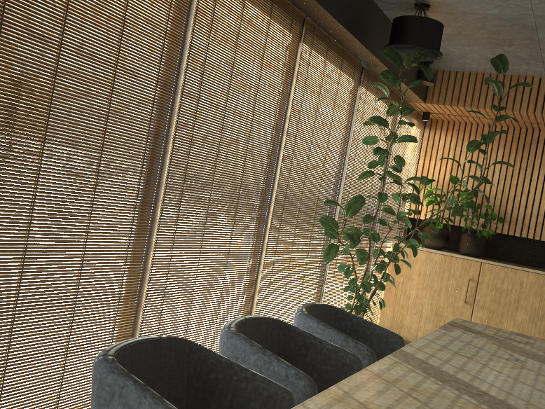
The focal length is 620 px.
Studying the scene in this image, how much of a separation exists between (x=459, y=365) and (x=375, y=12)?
11.9 ft

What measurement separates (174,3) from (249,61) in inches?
35.8

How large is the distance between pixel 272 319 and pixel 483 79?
5.18 meters

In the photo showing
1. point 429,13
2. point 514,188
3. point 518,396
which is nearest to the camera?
point 518,396

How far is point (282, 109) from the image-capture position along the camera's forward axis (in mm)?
4896

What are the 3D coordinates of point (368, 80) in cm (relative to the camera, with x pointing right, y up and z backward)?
(101, 131, -652)

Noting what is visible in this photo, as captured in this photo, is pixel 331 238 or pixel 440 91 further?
pixel 440 91

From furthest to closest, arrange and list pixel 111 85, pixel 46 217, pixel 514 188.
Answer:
1. pixel 514 188
2. pixel 111 85
3. pixel 46 217

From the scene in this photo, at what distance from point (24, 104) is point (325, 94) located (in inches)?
129

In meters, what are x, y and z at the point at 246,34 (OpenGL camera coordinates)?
(-0.17, 1.16, -4.27)

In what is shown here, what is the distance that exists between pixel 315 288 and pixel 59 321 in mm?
3352

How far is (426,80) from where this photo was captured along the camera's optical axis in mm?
7174

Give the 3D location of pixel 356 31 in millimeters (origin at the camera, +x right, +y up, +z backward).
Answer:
(729, 1490, -5351)

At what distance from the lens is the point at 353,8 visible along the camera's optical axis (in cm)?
520

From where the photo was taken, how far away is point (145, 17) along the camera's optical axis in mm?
3330

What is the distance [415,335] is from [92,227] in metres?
5.82

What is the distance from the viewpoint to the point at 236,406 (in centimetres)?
262

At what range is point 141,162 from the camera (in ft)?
11.5

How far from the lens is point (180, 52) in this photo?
11.9 feet

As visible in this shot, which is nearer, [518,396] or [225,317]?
[518,396]

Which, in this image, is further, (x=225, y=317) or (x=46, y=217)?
(x=225, y=317)

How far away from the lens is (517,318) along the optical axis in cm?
754

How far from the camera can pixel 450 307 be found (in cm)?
791
